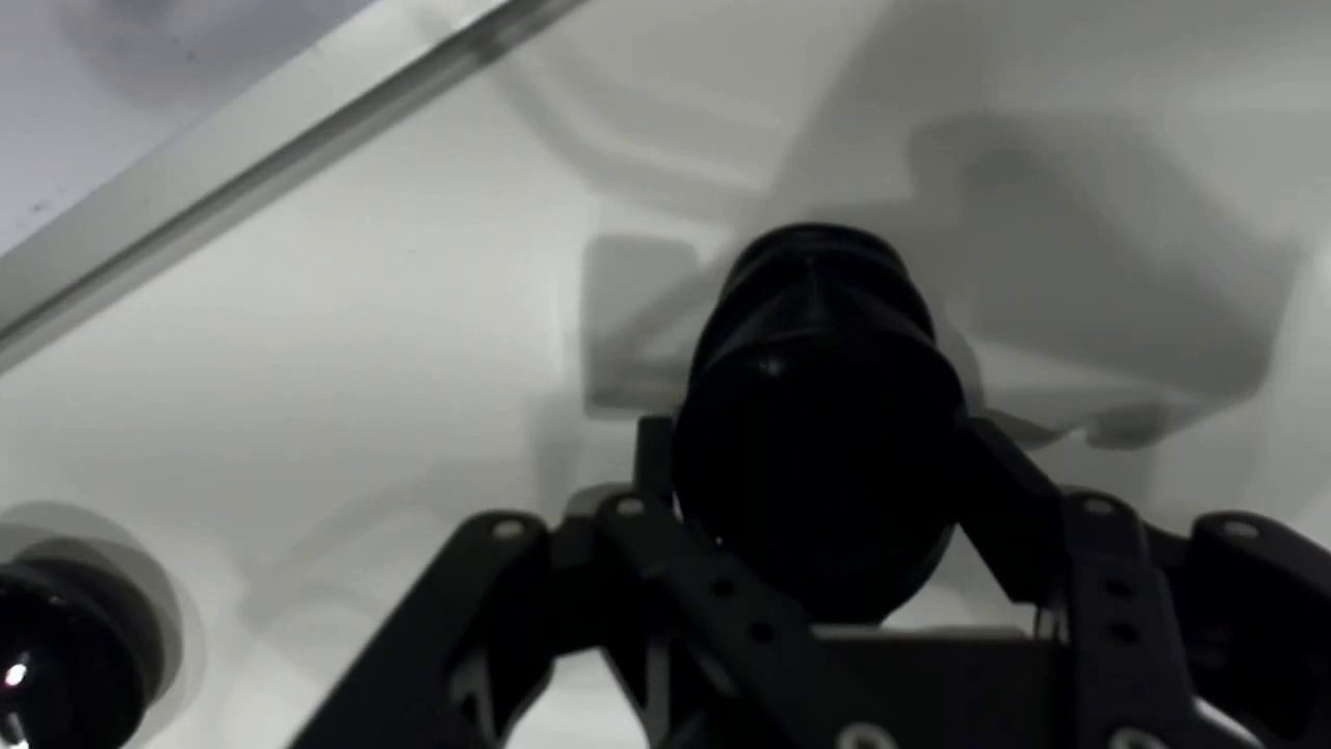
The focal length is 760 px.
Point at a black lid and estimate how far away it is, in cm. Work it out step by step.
Position in the image: (823, 384)
Edges: (683, 402), (954, 441)
Size in the image = √((954 - 683)² + (441 - 402)²) = 274 px
Actual size ≈ 5.0 cm
Distance = focal length · actual size / size in the image = 760 · 5.0 / 274 = 13.9 cm
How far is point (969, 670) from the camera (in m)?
0.090
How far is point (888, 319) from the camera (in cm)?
13.8
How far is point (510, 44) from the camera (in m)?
0.151
